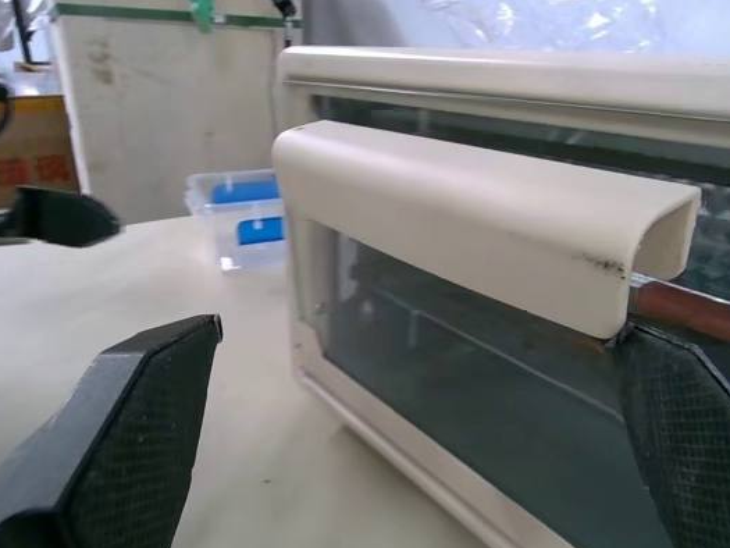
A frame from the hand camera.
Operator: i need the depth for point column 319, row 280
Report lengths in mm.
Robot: 269
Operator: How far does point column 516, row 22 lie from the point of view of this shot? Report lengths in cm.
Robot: 75.0
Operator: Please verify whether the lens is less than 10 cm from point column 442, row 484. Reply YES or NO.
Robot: NO
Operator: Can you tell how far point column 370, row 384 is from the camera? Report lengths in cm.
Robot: 26.7
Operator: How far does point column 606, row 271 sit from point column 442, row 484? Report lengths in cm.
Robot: 15.7
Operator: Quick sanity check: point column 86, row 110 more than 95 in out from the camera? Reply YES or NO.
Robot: NO
